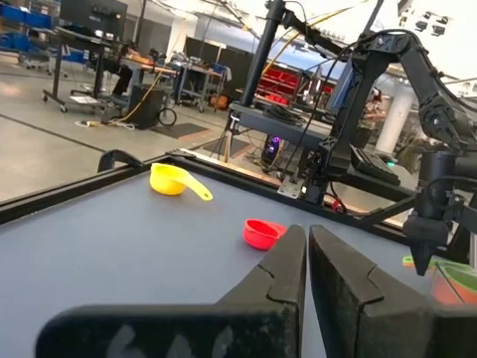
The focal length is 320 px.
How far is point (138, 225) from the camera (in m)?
0.48
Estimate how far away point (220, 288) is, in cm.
40.0
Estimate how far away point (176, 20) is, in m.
4.81
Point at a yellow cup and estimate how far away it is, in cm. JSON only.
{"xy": [172, 179], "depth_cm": 60.8}
